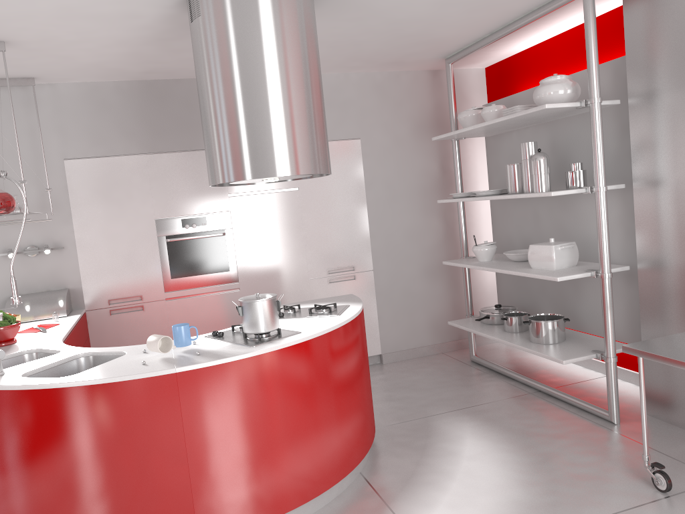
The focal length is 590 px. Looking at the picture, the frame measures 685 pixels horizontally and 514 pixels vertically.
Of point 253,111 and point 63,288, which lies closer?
point 253,111

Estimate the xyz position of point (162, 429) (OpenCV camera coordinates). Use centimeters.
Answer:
(-76, 73, 250)

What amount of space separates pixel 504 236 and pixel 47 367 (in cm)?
364

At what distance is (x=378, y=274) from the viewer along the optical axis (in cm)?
534

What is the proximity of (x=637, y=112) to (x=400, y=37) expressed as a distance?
5.42 ft

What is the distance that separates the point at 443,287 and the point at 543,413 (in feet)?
6.11

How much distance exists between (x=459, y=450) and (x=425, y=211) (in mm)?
2519

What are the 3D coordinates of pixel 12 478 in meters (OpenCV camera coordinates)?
(-1.42, 0.95, 2.55)

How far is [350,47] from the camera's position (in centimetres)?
429

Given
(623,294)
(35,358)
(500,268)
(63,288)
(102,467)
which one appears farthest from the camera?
(63,288)

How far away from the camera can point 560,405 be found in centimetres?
398

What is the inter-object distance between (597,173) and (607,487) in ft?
5.62

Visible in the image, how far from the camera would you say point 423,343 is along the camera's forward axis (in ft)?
18.1

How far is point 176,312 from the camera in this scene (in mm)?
4816

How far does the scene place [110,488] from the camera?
249 centimetres

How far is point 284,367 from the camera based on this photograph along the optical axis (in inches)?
108

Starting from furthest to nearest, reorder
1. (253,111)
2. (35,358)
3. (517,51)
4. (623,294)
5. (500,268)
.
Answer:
(517,51), (500,268), (623,294), (35,358), (253,111)

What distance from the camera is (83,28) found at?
329cm

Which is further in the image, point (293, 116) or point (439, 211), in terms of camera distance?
point (439, 211)

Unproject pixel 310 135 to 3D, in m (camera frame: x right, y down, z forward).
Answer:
(-0.16, -0.60, 2.91)

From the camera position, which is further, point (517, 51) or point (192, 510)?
point (517, 51)

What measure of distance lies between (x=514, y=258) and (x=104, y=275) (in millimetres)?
3137

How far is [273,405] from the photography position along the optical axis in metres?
2.71
